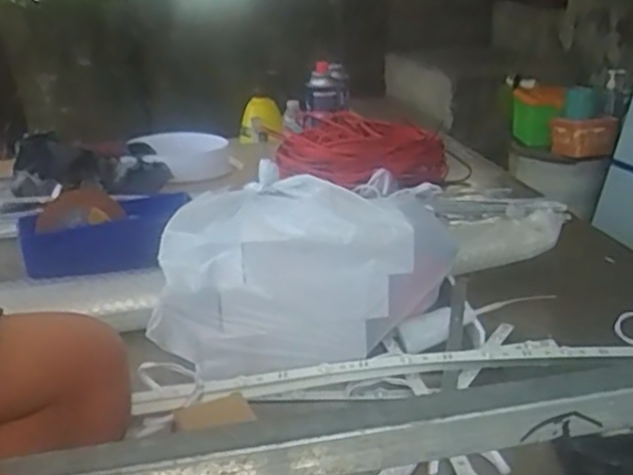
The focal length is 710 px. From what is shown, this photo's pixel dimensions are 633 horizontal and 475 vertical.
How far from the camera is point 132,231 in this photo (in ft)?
2.75

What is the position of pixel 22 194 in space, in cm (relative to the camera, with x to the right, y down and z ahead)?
(-46.3, -6.7, 114.3)

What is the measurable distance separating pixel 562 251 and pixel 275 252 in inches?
18.15

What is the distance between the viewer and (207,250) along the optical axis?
0.68m

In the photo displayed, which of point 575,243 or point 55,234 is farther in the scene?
point 575,243

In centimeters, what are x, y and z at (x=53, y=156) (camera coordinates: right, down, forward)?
(-47.0, -14.5, 129.6)

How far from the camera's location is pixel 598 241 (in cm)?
94.9

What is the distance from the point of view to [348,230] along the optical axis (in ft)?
2.18

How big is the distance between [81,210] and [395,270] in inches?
15.38

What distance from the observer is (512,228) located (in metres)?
0.85

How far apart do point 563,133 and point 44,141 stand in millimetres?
1747

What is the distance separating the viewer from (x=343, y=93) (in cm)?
139.2

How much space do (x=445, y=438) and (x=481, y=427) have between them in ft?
0.05

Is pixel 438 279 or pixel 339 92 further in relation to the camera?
pixel 339 92

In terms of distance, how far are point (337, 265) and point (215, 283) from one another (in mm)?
117

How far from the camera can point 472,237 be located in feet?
2.70

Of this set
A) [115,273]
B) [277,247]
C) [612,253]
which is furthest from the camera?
[612,253]

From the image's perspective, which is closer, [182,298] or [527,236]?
[182,298]

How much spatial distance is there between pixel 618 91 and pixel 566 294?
5.496ft

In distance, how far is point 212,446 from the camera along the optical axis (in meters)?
0.27

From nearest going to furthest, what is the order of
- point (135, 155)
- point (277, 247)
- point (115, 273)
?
point (277, 247) → point (115, 273) → point (135, 155)

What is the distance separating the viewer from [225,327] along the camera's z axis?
0.68 meters

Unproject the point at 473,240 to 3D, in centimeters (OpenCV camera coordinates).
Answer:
(18.4, 0.4, 81.8)
